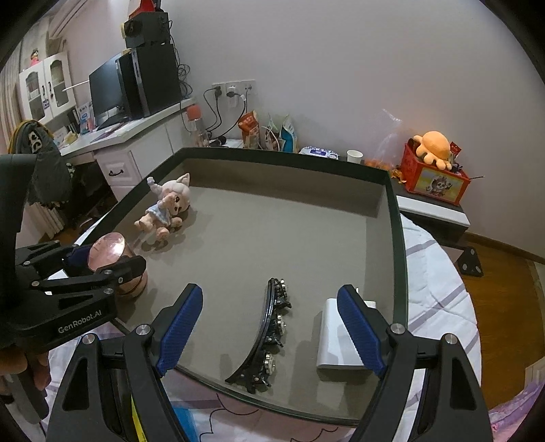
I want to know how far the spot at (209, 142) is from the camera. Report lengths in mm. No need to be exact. about 987 mm
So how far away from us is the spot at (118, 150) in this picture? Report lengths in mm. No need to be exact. about 657 mm
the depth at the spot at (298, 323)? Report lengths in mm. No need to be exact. about 152 mm
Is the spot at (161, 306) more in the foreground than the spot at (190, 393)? no
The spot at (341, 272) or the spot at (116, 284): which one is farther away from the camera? the spot at (341, 272)
